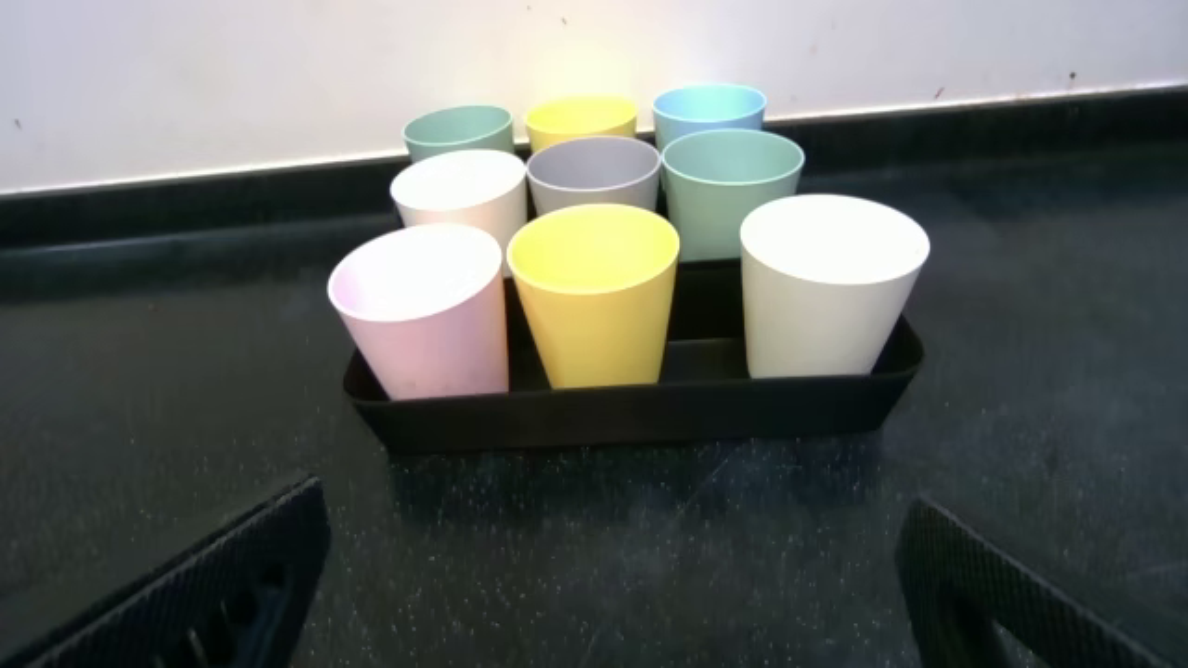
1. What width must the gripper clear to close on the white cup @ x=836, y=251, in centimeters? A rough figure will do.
7 cm.
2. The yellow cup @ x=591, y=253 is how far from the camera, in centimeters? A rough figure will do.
29 cm.
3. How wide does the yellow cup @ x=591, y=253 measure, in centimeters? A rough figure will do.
6 cm.
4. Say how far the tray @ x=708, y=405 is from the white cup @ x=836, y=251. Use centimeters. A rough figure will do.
9 cm.
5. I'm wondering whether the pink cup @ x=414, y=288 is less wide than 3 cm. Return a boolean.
False
